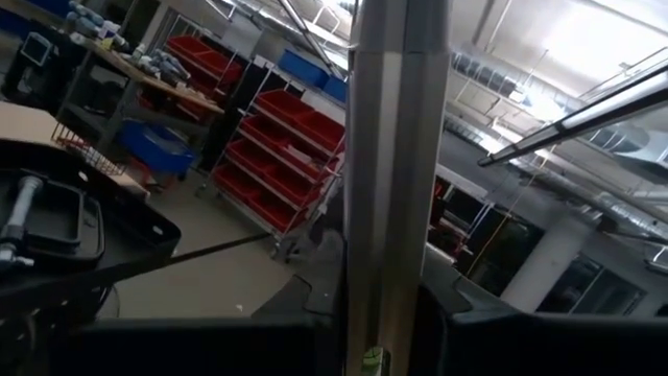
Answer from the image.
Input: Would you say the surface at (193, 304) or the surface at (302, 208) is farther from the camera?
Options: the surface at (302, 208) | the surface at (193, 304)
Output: the surface at (302, 208)
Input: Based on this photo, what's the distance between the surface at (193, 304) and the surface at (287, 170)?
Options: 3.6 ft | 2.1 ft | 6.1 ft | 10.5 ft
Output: 6.1 ft
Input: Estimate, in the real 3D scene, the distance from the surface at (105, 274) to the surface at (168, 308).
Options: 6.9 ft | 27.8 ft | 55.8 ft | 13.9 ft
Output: 6.9 ft
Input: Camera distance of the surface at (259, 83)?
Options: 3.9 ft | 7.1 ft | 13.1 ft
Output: 13.1 ft
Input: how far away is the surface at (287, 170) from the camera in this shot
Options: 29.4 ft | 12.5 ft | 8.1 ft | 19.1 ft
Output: 12.5 ft
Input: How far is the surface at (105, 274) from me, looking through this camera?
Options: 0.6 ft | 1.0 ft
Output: 1.0 ft
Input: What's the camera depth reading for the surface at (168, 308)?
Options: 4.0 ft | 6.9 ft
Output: 6.9 ft
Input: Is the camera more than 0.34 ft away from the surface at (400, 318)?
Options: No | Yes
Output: No
